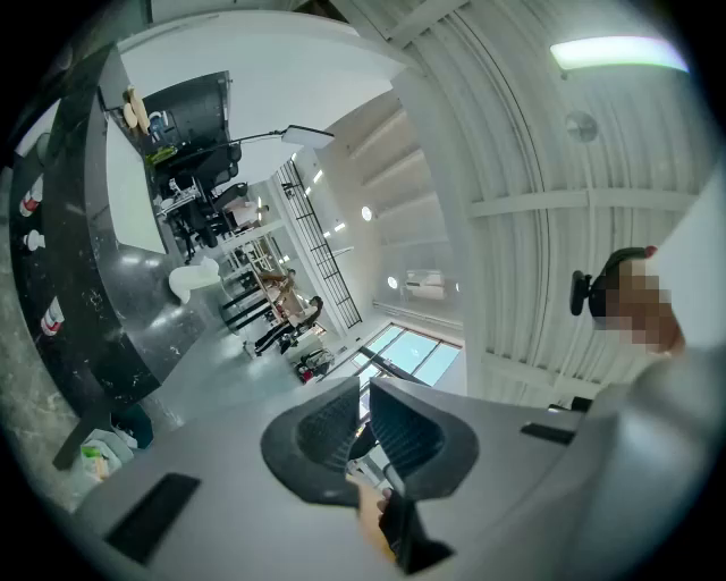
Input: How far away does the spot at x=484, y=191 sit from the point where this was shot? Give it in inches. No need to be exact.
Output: It's 51 inches away.
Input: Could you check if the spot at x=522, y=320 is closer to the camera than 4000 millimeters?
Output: Yes.
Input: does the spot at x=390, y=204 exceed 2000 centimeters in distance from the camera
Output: No.
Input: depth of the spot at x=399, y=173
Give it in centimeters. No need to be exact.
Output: Around 594 centimeters.
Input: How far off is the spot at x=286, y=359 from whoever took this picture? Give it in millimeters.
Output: The depth is 6066 millimeters.
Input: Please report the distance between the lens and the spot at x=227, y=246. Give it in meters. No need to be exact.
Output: Somewhere near 5.09 meters.
